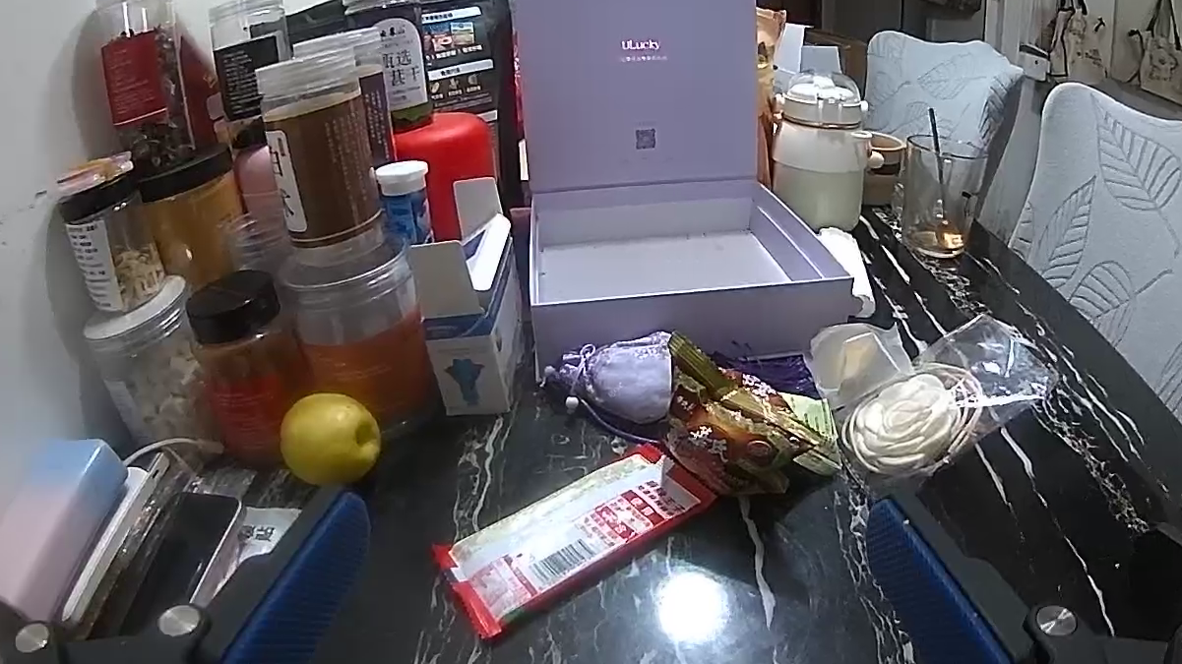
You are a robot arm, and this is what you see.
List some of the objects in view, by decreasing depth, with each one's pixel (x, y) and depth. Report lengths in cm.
- gray chair: [967, 86]; 73.6 cm
- drinking glass: [942, 186]; 50.7 cm
- white blue cardboard box: [468, 292]; 32.9 cm
- jar with black lid: [190, 207]; 32.5 cm
- jar with black lid: [253, 366]; 30.5 cm
- yellow fruit: [327, 439]; 29.2 cm
- jar with black lid: [114, 249]; 27.2 cm
- red white snack packet: [511, 568]; 26.0 cm

